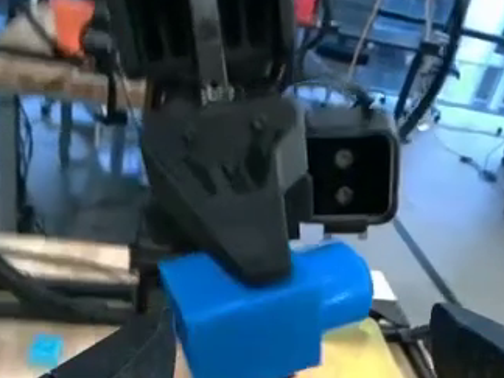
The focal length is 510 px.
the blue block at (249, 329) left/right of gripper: left
